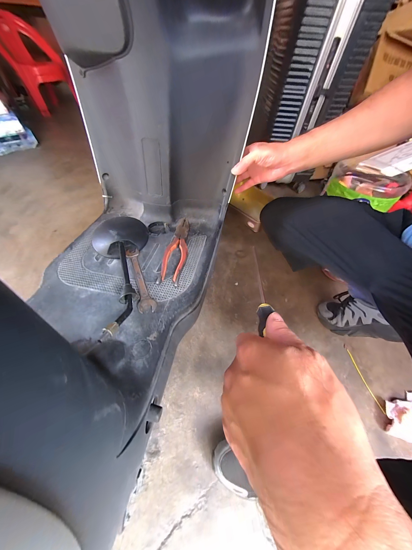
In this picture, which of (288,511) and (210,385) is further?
(210,385)

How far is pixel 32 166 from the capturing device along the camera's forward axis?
4.045 feet

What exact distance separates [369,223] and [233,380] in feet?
1.470

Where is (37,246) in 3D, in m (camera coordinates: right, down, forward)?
(-0.706, -0.120, 0.779)

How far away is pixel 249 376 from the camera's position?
127mm

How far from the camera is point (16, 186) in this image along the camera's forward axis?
106.8 centimetres

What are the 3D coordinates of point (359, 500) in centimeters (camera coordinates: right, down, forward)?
(5.7, 8.4, 7.0)

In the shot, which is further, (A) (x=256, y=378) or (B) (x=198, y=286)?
(B) (x=198, y=286)

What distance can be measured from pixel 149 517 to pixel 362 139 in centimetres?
80.6

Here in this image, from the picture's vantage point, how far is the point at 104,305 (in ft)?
0.974

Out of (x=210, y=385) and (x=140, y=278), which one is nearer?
(x=140, y=278)

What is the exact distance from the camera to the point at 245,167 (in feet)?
1.284

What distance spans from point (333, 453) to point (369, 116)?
45.5cm

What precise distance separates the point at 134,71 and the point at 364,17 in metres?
0.943

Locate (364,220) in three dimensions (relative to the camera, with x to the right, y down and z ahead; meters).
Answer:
(0.340, -0.116, 0.400)

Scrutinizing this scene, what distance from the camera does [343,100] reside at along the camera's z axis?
2.704 ft

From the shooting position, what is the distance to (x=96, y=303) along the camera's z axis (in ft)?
0.979

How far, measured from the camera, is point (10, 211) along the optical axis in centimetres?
91.5

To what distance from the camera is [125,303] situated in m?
0.300

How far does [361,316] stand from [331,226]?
0.951ft

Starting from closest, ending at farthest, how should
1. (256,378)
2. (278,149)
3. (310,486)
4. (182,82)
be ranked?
(310,486), (256,378), (182,82), (278,149)

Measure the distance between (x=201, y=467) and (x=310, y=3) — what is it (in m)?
1.399

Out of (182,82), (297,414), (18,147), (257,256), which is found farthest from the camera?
(18,147)
